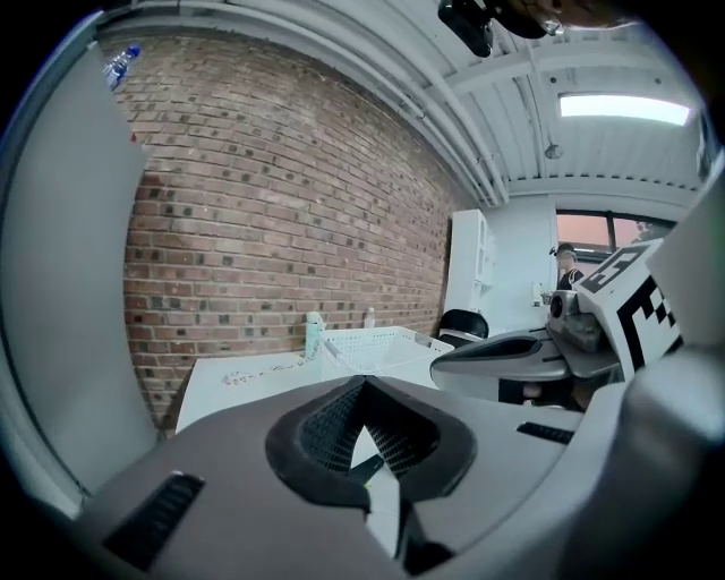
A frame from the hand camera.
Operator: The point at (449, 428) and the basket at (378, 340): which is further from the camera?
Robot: the basket at (378, 340)
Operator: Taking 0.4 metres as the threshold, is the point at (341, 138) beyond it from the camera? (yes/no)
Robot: yes
